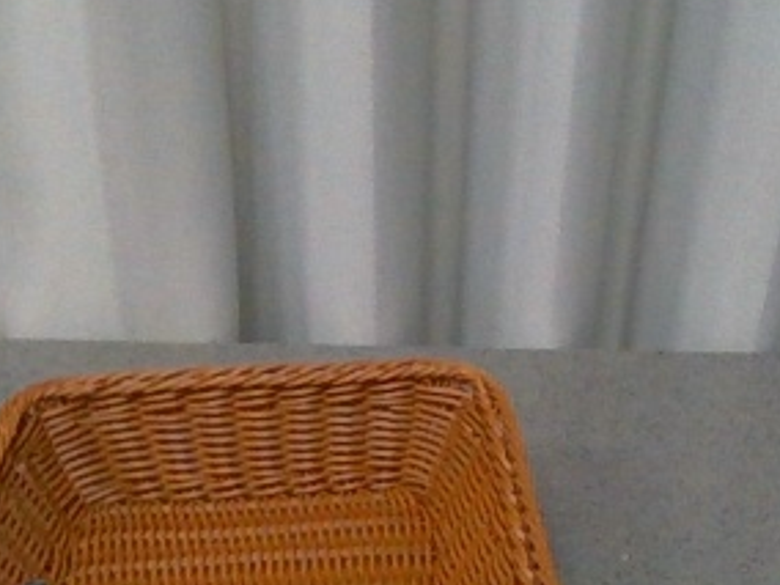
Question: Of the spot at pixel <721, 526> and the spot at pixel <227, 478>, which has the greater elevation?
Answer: The spot at pixel <227, 478>.

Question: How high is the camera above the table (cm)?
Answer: Around 34.6 centimetres.

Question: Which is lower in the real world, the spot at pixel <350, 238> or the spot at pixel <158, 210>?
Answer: The spot at pixel <350, 238>.

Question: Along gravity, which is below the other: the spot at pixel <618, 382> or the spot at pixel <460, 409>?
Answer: The spot at pixel <618, 382>.

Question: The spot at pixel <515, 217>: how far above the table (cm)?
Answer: Around 8.3 centimetres.

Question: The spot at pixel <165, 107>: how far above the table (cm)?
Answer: Around 15.8 centimetres.

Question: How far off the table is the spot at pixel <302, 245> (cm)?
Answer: Around 6.4 centimetres.

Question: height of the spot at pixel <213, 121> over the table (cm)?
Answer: Around 14.6 centimetres.

